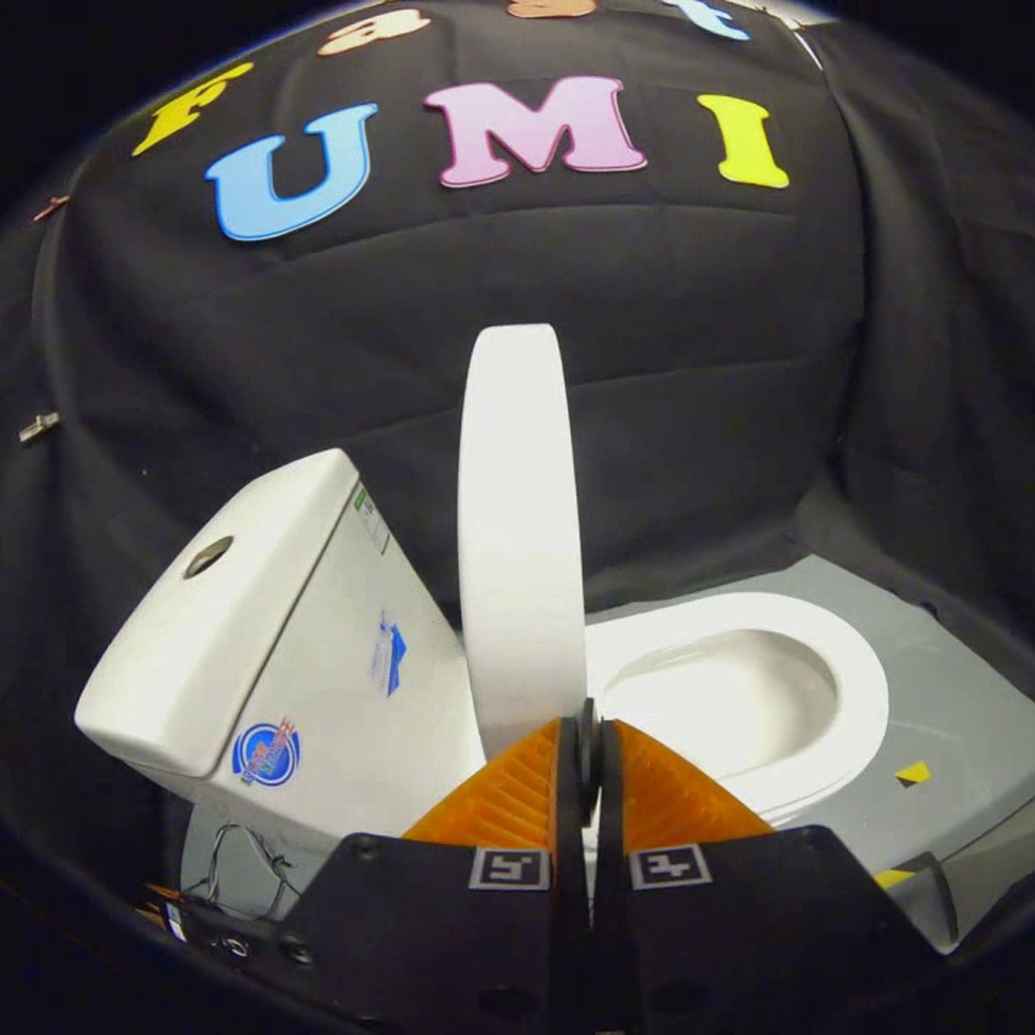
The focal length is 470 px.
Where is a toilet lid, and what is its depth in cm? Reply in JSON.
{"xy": [518, 498], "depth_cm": 13.3}
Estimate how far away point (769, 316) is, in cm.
76.7
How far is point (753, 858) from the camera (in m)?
0.060
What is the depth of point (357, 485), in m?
0.397
